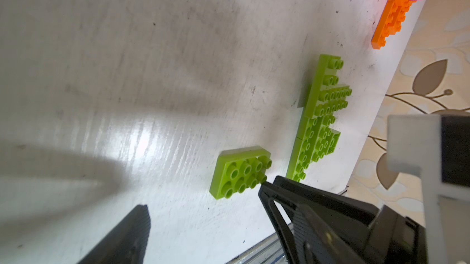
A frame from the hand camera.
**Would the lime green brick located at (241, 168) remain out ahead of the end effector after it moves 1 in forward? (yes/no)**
Yes

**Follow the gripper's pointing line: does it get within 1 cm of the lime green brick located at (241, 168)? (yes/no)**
No

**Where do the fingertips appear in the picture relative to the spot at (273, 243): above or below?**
Above

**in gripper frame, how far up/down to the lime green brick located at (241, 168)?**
1.0 in down

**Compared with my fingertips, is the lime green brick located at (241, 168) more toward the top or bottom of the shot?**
Top

